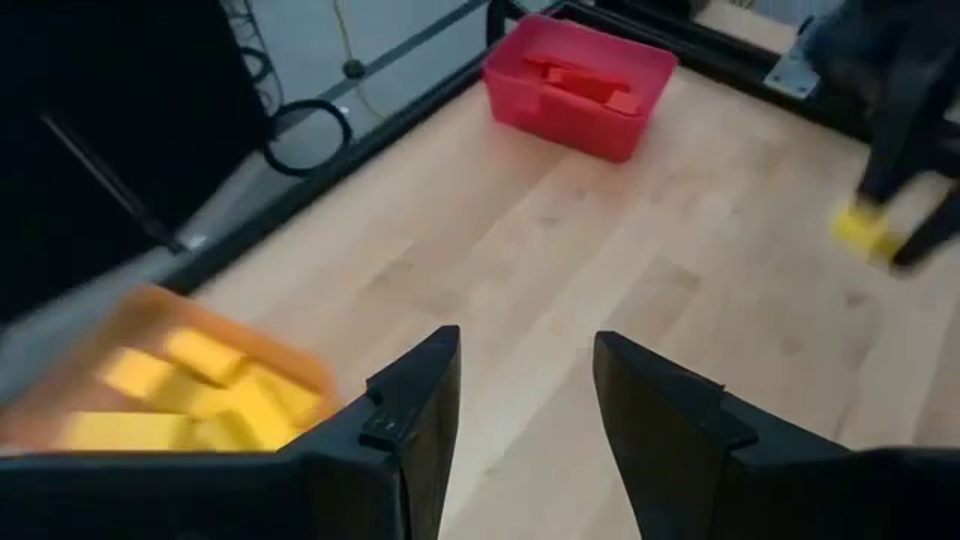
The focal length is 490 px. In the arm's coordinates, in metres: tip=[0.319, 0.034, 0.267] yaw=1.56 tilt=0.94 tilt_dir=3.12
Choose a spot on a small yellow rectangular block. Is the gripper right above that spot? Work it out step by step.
Small yellow rectangular block: at (255, 404)
Where the gripper would land: (492, 522)
Gap right in the picture ≈ -0.169 m
Gap up in the picture ≈ 0.070 m
Picture right, in the arm's axes = (cos(yaw), sin(yaw)) = (cos(1.56), sin(1.56)) = (0.011, 1.000)
Picture up, in the arm's axes = (-sin(yaw), cos(yaw)) = (-1.000, 0.011)
Move = gap right * picture right + gap up * picture up = -0.169 * (0.011, 1.000) + 0.070 * (-1.000, 0.011) = (-0.072, -0.168) m
Goal = tip + move = (0.319, 0.034) + (-0.072, -0.168) = (0.247, -0.134) m
Distance to move = sqrt((-0.072)^2 + (-0.168)^2) = 0.183 m
Lined up (within 0.02 m)? 0.183 >= 0.02, so no
